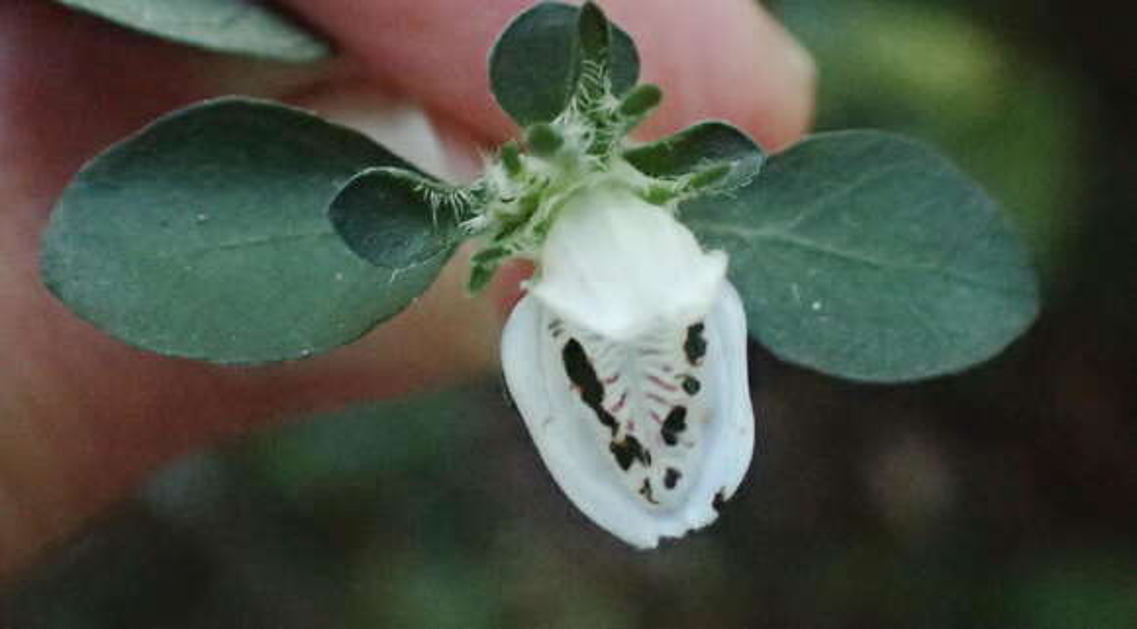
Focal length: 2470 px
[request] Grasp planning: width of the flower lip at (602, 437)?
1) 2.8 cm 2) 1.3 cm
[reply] 2
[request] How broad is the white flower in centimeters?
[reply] 1.2 cm
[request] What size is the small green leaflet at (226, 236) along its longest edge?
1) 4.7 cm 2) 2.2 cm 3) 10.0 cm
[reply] 2
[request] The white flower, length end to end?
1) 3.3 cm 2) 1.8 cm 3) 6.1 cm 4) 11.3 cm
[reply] 2
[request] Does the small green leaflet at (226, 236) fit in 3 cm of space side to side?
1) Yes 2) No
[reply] 1
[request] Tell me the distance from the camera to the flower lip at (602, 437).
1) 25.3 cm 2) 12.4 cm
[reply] 2
